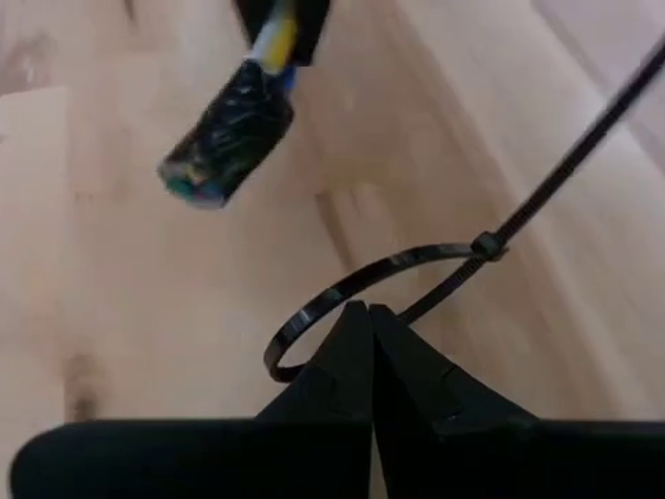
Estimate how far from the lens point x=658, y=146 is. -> Somewhere near 4.9 inches.
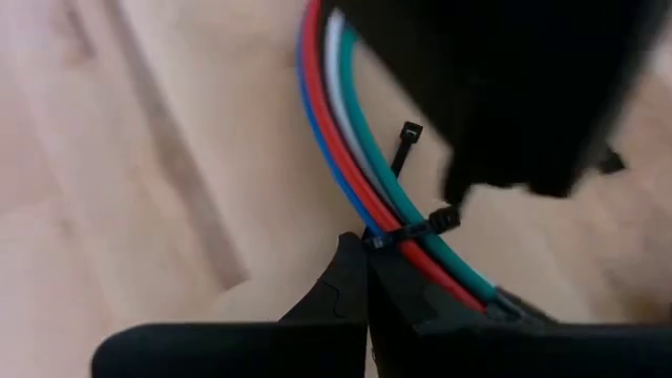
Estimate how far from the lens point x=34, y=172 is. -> Somewhere near 5.0 inches.
